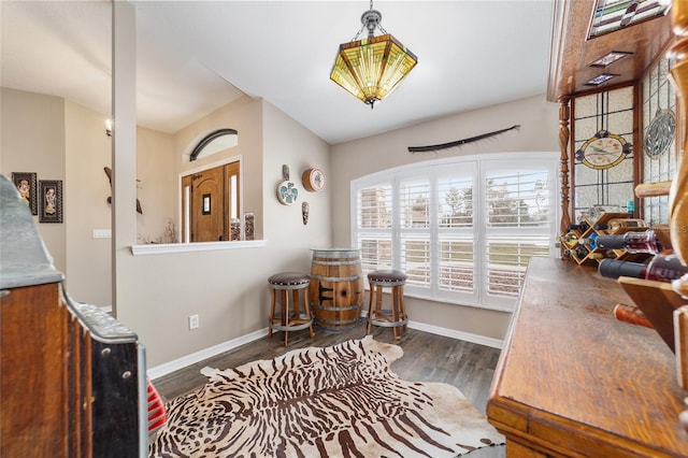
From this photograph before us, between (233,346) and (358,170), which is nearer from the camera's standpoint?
(233,346)

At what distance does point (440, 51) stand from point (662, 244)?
206 cm

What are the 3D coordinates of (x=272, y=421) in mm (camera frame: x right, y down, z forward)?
(-438, 1183, 1634)

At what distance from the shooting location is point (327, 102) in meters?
2.92

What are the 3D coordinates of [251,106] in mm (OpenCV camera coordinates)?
(-1077, -1413, 3088)

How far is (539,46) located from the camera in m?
1.92

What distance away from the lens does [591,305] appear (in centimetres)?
67

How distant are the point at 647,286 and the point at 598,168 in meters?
1.51

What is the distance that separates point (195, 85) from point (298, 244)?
2176 mm

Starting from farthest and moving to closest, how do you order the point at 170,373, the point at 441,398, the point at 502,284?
the point at 502,284 > the point at 170,373 > the point at 441,398

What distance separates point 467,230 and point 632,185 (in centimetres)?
152

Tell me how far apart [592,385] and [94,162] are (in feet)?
16.1

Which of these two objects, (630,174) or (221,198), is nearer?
(630,174)

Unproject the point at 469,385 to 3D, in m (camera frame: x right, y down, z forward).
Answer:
(0.95, 1.18, 2.01)

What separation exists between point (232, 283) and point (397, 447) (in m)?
2.02

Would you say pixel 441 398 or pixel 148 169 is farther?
pixel 148 169

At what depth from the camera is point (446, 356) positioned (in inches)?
97.3

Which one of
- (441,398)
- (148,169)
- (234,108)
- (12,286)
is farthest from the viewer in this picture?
(148,169)

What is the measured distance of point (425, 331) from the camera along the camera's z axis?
3.04 m

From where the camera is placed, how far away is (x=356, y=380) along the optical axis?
2.07 metres

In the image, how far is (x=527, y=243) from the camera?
253cm

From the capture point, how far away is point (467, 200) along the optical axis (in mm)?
2850

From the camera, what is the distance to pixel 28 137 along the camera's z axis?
3006mm
